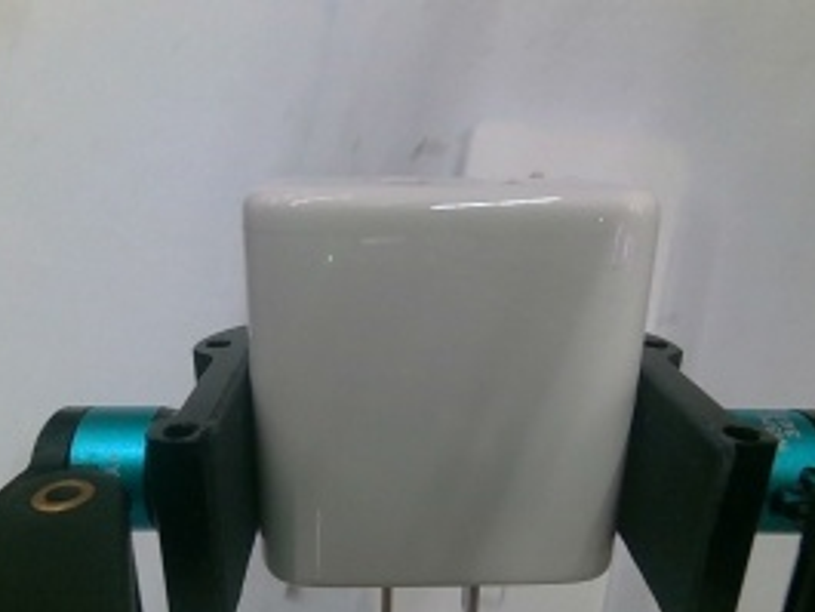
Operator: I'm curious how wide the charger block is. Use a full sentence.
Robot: Side to side, the width of the charger block is about 49 millimeters.
